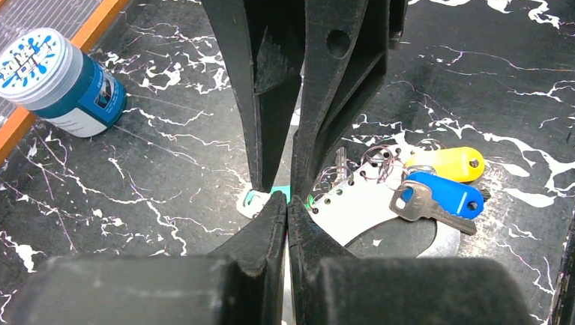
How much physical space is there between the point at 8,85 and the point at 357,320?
0.306m

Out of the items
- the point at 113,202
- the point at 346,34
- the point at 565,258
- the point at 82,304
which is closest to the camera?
the point at 82,304

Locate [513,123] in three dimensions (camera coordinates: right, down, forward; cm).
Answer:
(15.2, -2.6, 21.3)

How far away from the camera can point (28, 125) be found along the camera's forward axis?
0.293 meters

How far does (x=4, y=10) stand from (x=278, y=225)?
0.473 metres

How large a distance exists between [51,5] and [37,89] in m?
0.207

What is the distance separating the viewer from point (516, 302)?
0.030 metres

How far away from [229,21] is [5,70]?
0.768ft

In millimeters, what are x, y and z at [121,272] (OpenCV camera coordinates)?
(-17, 11, 32)

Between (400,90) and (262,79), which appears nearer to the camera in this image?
(262,79)

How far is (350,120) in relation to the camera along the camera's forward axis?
148mm

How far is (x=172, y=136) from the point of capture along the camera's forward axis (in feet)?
0.897

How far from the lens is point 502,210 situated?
19.6 centimetres

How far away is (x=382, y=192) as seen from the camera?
210 mm

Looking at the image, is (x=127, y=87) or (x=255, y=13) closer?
(x=255, y=13)

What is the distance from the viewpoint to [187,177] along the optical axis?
0.256 meters

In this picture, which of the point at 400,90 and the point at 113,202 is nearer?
the point at 400,90

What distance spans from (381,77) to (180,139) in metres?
0.183

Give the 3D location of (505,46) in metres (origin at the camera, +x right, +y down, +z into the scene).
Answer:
(0.161, -0.086, 0.234)

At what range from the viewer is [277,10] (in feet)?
0.442

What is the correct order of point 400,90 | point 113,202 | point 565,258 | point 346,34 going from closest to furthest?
point 346,34
point 565,258
point 400,90
point 113,202

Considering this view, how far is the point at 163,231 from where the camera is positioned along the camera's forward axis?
243 mm

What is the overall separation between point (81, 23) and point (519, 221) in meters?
0.430
